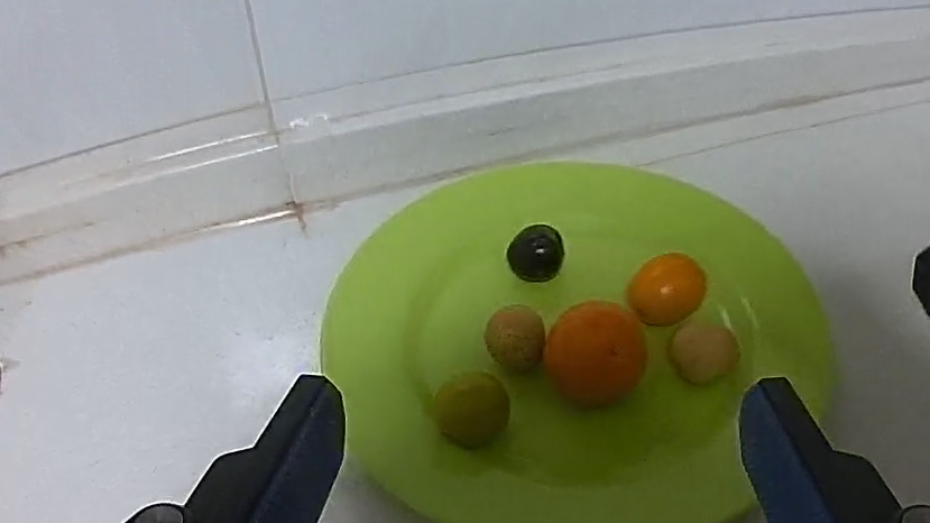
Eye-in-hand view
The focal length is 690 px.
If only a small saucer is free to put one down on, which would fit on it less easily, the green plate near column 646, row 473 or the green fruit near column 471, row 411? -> the green plate
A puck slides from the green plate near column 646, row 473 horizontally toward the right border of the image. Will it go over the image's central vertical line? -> no
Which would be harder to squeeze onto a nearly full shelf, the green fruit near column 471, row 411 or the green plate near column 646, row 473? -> the green plate
